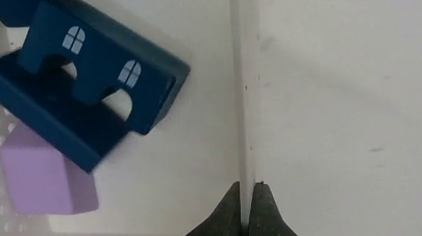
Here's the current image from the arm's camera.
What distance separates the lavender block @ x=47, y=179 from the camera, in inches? 9.3 in
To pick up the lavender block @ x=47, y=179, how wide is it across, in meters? 0.056 m
